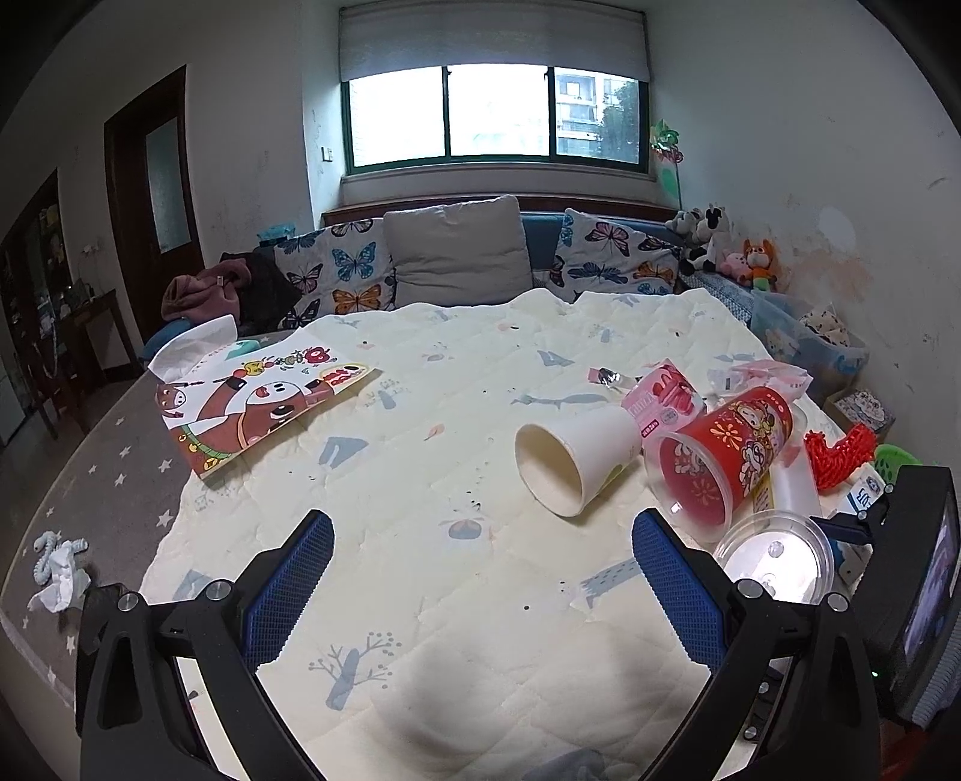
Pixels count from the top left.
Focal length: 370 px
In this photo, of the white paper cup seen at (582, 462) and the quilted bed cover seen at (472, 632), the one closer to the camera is the quilted bed cover.
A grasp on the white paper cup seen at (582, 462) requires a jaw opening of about fifty-nine millimetres.
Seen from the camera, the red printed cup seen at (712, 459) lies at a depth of one hundred ninety-six millimetres.
